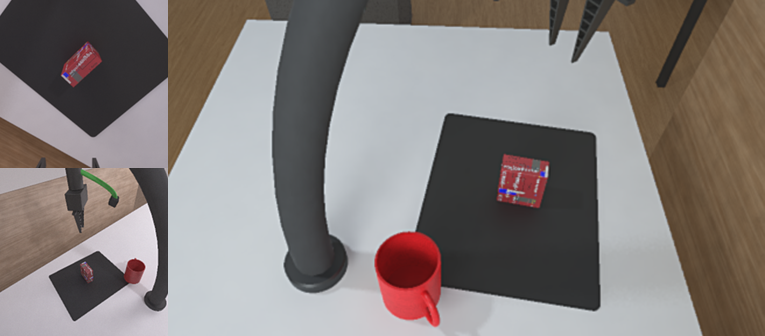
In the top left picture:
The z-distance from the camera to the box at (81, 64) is 341mm.
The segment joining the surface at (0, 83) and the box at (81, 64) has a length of 222mm.
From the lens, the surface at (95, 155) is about 524mm away.
